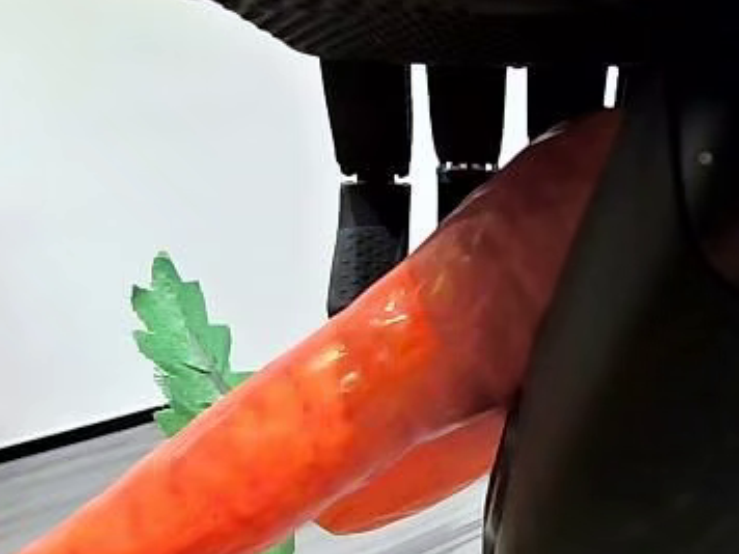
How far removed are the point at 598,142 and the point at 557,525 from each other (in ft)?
0.144

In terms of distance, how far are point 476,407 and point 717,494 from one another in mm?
31

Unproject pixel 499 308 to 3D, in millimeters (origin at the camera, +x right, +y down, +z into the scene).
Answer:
(16, 4, 75)

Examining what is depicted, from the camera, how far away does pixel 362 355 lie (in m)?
0.081

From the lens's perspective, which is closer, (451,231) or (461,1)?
(461,1)

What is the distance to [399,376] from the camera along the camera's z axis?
80mm

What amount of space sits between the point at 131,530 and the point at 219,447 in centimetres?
1.6

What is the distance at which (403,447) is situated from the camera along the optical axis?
0.274ft

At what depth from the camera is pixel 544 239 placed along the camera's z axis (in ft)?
0.237

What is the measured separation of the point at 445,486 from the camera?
0.113 m

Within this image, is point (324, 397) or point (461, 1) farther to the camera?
point (324, 397)

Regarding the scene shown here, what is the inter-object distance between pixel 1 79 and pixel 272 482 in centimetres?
180.6

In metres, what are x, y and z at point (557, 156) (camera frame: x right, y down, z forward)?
(0.023, -0.015, 0.073)

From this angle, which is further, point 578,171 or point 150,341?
point 150,341

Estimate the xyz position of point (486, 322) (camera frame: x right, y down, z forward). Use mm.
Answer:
(14, 6, 76)

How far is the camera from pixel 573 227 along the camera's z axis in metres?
0.070

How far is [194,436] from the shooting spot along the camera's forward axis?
9.3 centimetres

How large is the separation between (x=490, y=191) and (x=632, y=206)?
30 millimetres

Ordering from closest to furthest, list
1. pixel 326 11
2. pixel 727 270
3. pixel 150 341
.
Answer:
pixel 727 270 < pixel 326 11 < pixel 150 341

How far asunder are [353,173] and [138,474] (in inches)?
2.67

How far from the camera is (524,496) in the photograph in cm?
7.1

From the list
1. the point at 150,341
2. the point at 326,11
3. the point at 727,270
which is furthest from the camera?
the point at 150,341

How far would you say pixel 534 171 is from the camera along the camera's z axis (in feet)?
0.244
